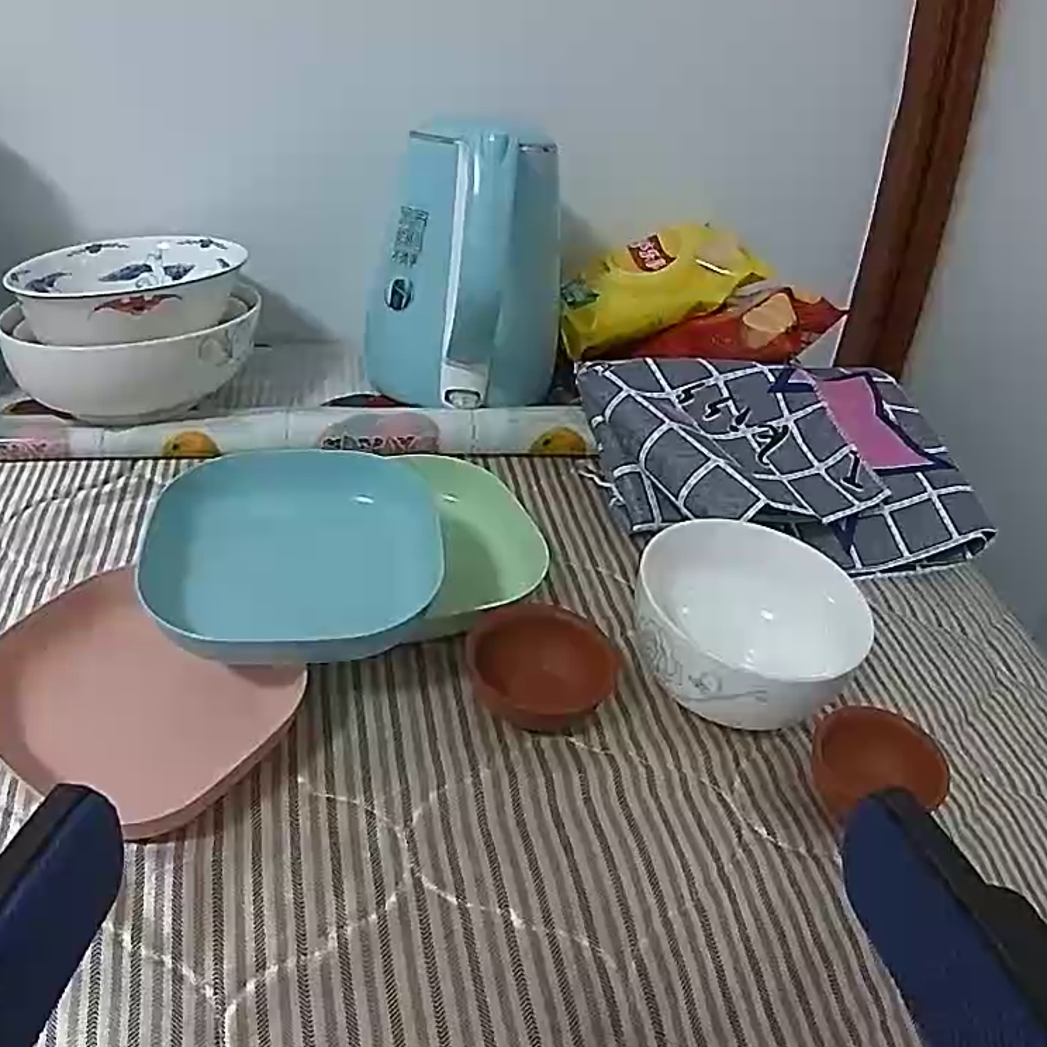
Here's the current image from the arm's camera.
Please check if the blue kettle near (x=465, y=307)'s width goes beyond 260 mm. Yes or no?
no
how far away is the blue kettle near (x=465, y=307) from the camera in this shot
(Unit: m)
0.517 m
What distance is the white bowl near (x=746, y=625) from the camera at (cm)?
44.2 cm
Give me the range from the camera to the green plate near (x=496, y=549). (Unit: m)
0.496 m
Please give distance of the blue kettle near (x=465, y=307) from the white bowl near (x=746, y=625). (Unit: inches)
9.9 in
